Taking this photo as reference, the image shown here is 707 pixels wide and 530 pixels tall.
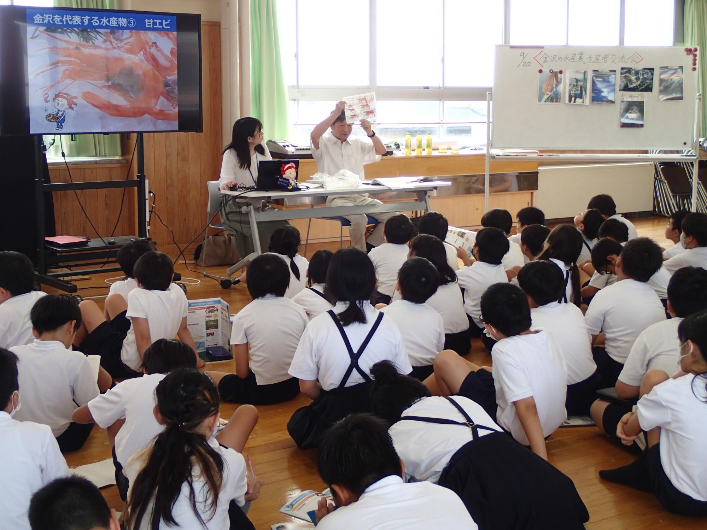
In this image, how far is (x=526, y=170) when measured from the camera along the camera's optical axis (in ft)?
24.3

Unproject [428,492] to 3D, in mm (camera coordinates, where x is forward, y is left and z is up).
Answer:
(1402, -148, -452)

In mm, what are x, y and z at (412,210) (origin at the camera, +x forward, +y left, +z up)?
(5469, -456, 425)

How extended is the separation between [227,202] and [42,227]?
4.08 ft

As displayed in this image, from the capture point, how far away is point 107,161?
19.2 ft

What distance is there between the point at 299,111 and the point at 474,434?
5602mm

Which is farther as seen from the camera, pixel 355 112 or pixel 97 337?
pixel 355 112

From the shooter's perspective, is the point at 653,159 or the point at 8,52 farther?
the point at 653,159

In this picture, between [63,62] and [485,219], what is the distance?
2.85 meters

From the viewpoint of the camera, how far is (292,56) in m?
6.82

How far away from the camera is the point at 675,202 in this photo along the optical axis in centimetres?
828

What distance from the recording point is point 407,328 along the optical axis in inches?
113

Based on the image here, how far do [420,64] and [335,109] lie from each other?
2.46 meters

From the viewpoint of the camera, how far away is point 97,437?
2.76 metres

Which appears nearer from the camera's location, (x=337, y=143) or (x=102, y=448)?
(x=102, y=448)

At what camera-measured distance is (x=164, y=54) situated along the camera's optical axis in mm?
4809

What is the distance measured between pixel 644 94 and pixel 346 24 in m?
2.95

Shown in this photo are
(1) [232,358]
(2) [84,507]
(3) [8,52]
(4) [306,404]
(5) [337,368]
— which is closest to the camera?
(2) [84,507]

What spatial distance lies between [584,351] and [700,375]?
2.54 ft

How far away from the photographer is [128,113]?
15.6ft

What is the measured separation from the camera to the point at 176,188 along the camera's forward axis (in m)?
6.19

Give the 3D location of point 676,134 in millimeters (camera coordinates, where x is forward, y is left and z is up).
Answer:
(5844, -2668, 1077)

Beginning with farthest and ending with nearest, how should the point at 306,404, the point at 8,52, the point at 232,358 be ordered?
1. the point at 8,52
2. the point at 232,358
3. the point at 306,404
